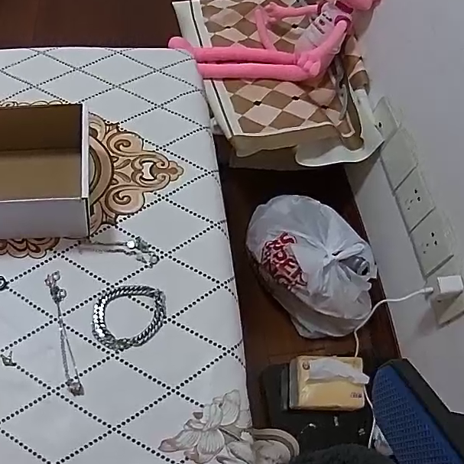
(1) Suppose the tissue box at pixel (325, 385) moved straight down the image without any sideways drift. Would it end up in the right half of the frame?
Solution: yes
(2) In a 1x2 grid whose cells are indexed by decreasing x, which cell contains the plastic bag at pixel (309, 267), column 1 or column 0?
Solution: column 0
